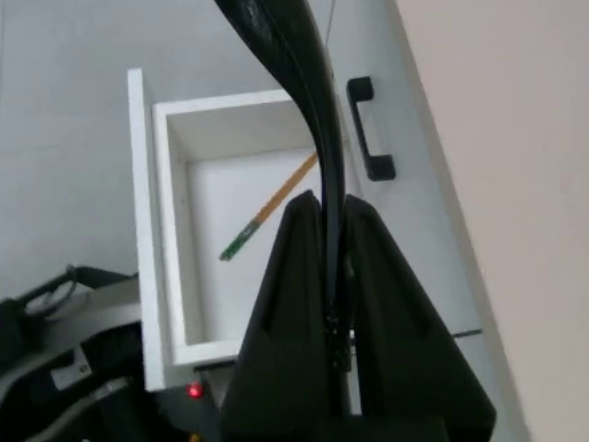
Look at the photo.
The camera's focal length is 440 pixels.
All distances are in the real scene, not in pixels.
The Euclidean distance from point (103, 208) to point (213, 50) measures 49.5 cm.
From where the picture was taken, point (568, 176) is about 24.3 cm away.
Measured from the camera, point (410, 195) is 34.2 cm away.
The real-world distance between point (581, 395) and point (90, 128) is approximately 117.2 cm.
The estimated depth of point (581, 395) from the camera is 20.7 cm.
